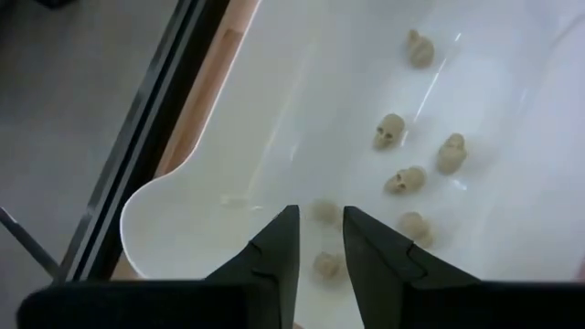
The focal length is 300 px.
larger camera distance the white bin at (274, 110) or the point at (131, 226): white bin at (274, 110)
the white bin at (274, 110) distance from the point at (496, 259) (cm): 13.9
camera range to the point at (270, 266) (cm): 6.3
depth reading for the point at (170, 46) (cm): 21.0
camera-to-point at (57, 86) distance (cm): 158.2
